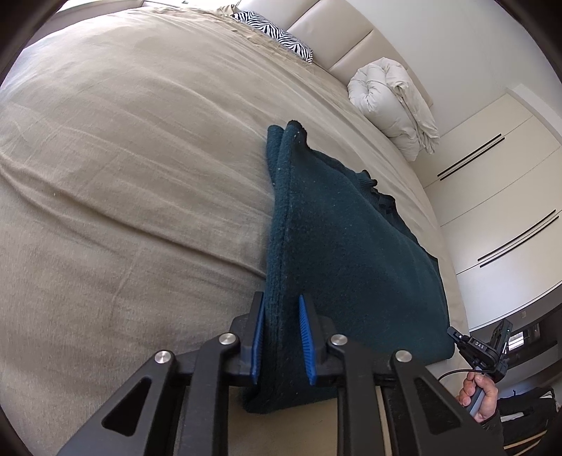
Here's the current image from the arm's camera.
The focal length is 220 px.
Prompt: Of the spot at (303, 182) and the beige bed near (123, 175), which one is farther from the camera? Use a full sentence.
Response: Of the beige bed near (123, 175) and the spot at (303, 182), the one farther from the camera is the spot at (303, 182).

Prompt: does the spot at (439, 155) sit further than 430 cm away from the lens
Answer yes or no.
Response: no

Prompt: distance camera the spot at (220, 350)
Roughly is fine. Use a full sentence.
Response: Measured from the camera, the spot at (220, 350) is 7 cm away.

